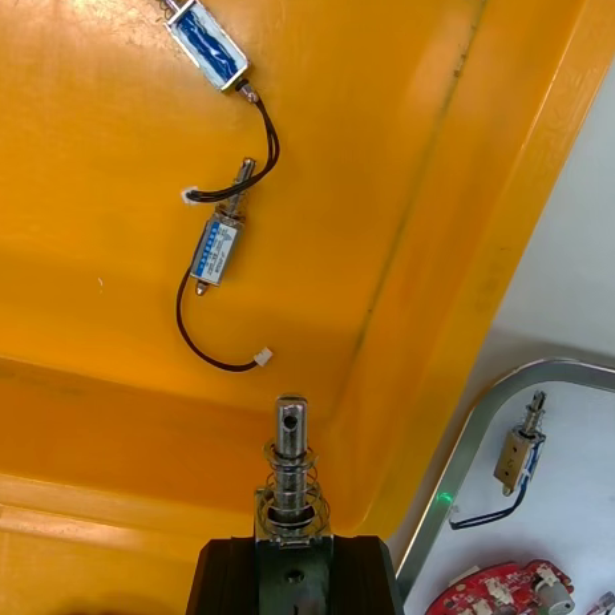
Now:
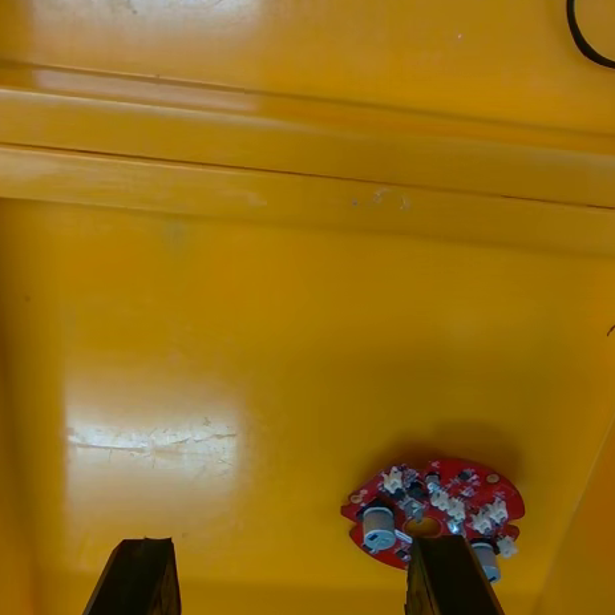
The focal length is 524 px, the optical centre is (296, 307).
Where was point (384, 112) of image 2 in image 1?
[32, 371]
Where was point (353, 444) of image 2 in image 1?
[31, 602]
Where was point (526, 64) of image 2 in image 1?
[151, 351]
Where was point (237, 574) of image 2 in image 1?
out of view
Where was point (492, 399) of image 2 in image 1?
[151, 580]
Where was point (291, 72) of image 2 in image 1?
out of view
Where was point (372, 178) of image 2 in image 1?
out of view
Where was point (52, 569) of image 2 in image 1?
out of view
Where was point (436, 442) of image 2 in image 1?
[105, 607]
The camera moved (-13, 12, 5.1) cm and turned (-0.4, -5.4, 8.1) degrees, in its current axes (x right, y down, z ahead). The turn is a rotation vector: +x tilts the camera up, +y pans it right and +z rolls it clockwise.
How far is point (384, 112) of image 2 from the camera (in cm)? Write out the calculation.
Match in image 1: (32, 371)
Lens distortion: small
Without the rotation = (32, 371) rotated by (0.4, 5.4, -8.1) degrees = (102, 396)
Shift in y = 396 − 112 = 284 px
Pixels from centre = 396 − 307 = 89 px
Depth = (focal length × move down − pixels from centre × move ahead) ÷ shift = (524 × 12 − 89 × 5.1) ÷ 284 = (6288 − 453.9) ÷ 284 = 5834.1 ÷ 284 = 20.5 cm
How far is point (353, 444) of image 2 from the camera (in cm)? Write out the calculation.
Match in image 1: (31, 602)
Lens distortion: small
Without the rotation = (31, 602) rotated by (0.4, 5.4, -8.1) degrees = (132, 616)
Shift in x = 132 − 353 = -221 px
Pixels from centre = 132 − 296 = -164 px
Depth = (focal length × move right − pixels from centre × move ahead) ÷ shift = (524 × (-13) − (-164) × 5.1) ÷ (-221) = (-6812 − (-836.4)) ÷ (-221) = -5975.6 ÷ (-221) = 27.0 cm
